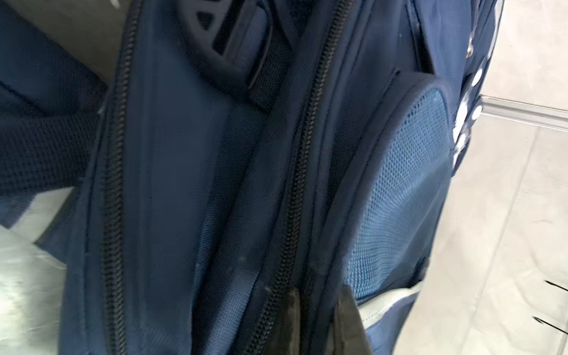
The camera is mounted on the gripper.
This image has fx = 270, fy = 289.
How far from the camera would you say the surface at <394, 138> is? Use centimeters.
9.2 cm.
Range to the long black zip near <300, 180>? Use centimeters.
8.9 cm.
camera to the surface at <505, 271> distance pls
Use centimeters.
59.7 cm.
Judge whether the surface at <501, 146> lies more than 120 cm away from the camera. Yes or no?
No.
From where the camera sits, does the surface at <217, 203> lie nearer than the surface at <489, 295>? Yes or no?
Yes.
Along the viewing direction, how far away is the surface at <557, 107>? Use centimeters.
52.5 cm.
